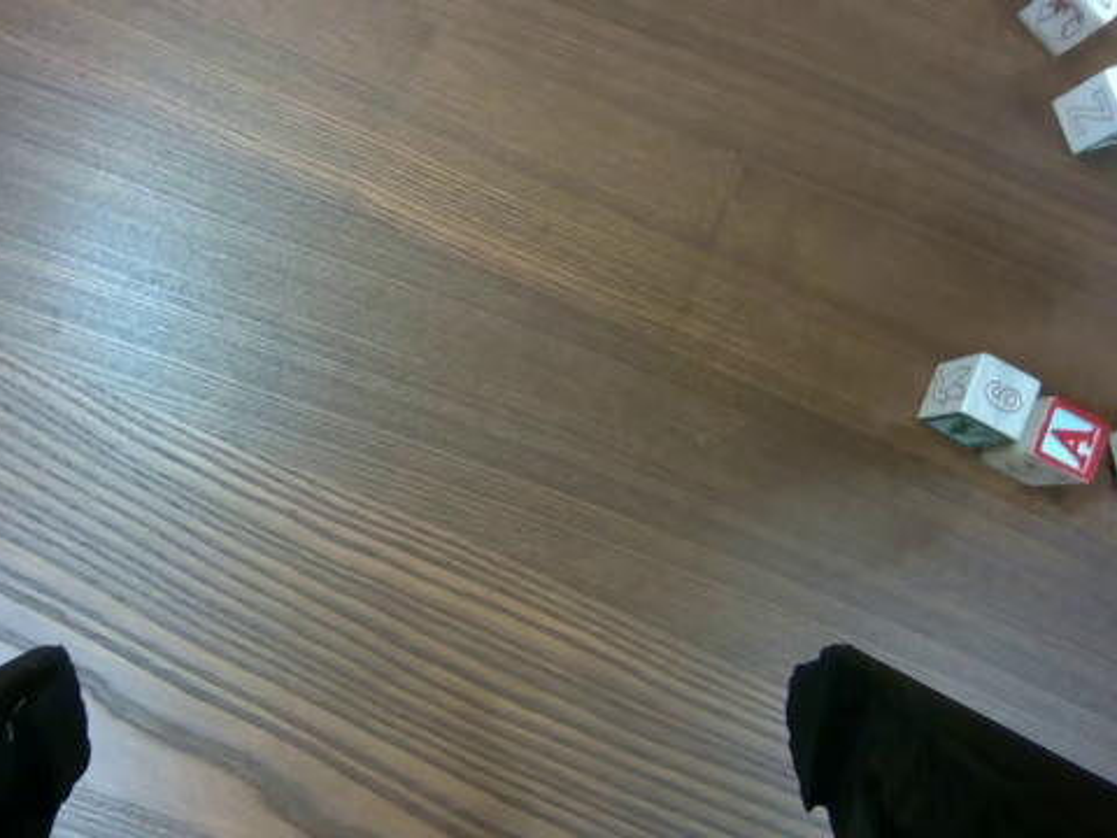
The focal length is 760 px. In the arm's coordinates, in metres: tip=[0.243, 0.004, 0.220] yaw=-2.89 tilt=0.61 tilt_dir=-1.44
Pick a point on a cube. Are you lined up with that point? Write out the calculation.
Cube: pixel (983, 392)
Spot straight below the gripper: (400, 579)
Error right in the image ≈ 0.253 m
Error up in the image ≈ 0.083 m
Image right, in the arm's axes = (cos(yaw), sin(yaw)) = (cos(-2.89), sin(-2.89)) = (-0.969, -0.249)
Image up, in the arm's axes = (-sin(yaw), cos(yaw)) = (0.249, -0.969)
Move = error right × image right + error up × image up = 0.253 × (-0.969, -0.249) + 0.083 × (0.249, -0.969) = (-0.224, -0.143) m
Target = tip + move = (0.243, 0.004) + (-0.224, -0.143) = (0.019, -0.139) m
Distance to move = √((-0.224)² + (-0.143)²) = 0.266 m
Lined up (within 0.02 m)? 0.266 ≥ 0.02, so no
